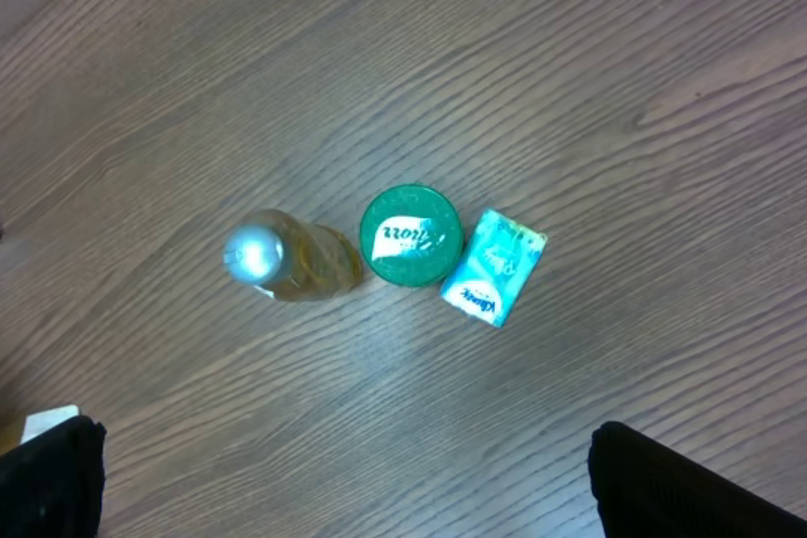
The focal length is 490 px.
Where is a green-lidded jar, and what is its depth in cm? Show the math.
Position in the image: (411, 230)
Opposite edges: (360, 235), (462, 235)
Apparent span = 462 - 360 = 102 px
Real span ~ 6.3 cm
Depth = focal length * real span / apparent span = 490 * 6.3 / 102 = 30.3 cm
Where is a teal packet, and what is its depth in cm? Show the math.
Position in the image: (484, 284)
Opposite edges: (469, 312), (517, 223)
Apparent span = sqrt((517 - 469)**2 + (312 - 223)**2) = 101 px
Real span ~ 7.3 cm
Depth = focal length * real span / apparent span = 490 * 7.3 / 101 = 35.4 cm
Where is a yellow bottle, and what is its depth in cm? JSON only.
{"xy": [292, 256], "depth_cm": 24.3}
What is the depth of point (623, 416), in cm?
35.6
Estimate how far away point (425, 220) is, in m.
0.296
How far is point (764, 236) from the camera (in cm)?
34.0
